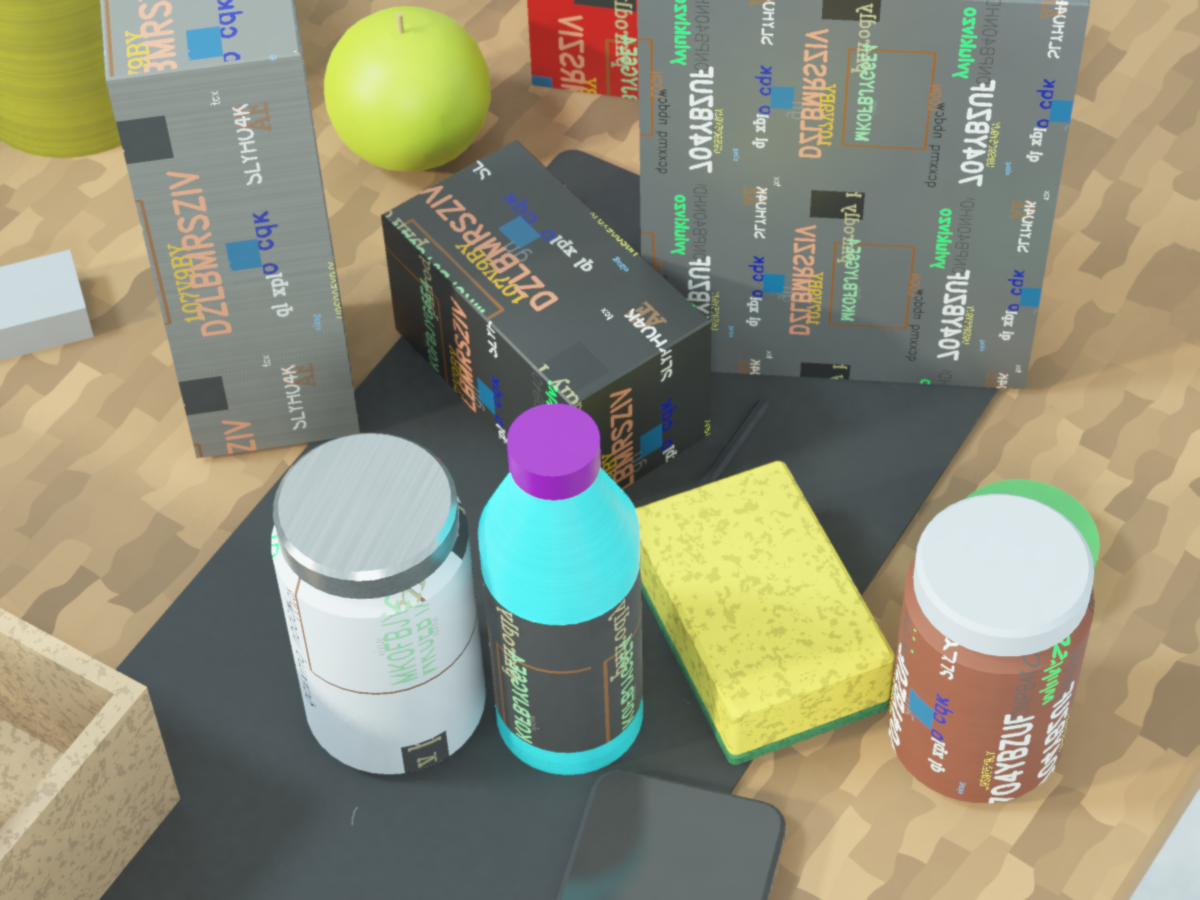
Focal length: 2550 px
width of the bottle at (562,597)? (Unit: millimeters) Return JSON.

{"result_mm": 53}

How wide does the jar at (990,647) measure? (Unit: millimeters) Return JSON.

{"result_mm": 62}

